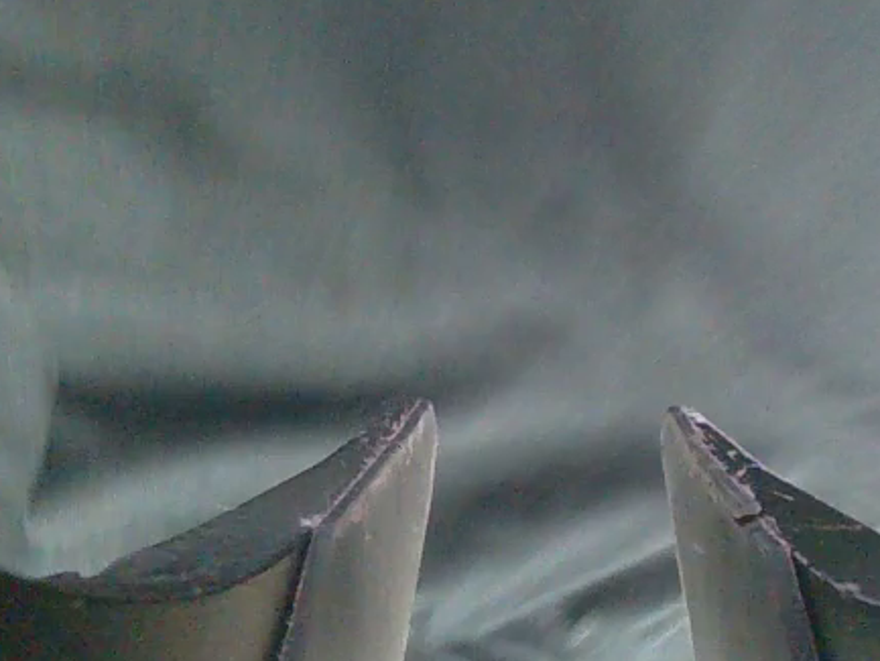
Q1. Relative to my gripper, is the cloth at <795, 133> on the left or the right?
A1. Right

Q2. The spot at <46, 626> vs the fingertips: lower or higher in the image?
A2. Lower

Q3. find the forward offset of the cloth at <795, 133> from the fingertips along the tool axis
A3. About 0.059 m

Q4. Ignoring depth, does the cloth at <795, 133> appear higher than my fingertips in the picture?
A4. Yes

